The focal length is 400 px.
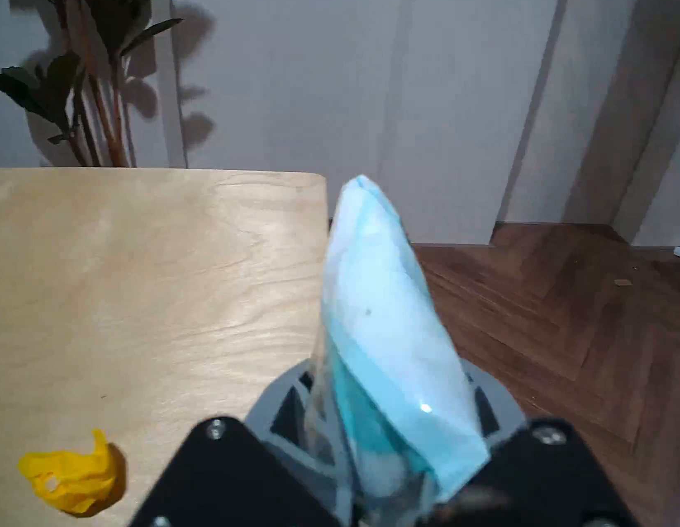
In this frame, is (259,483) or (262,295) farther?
(262,295)

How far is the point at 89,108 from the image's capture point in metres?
1.25

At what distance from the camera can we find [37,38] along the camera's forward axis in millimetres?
1136

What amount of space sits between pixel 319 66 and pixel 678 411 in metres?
1.67

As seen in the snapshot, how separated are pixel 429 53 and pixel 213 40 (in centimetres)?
75.9

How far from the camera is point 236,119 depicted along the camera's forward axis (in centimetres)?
154.1

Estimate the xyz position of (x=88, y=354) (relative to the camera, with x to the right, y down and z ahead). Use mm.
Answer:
(-156, 57, 248)

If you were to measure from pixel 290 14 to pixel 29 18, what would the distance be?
2.803ft

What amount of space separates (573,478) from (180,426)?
20.3 centimetres

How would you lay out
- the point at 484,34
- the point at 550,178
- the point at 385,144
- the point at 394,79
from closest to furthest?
the point at 484,34 → the point at 394,79 → the point at 385,144 → the point at 550,178

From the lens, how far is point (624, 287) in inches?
59.53

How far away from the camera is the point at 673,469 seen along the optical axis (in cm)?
88.5

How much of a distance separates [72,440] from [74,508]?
4.5 cm

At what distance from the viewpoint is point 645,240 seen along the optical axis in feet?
5.80

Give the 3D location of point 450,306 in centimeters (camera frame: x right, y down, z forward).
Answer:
(38.0, 15.6, 138.8)

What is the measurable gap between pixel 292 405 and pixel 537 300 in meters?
1.53

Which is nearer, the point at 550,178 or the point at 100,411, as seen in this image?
the point at 100,411

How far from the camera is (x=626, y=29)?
4.416ft

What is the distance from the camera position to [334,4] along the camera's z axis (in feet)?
4.27

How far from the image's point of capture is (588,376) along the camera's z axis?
3.761ft

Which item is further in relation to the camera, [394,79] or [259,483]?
[394,79]

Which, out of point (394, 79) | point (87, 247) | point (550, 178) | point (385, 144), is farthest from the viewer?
point (550, 178)

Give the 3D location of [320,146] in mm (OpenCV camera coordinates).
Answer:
(-91, -471, 1617)
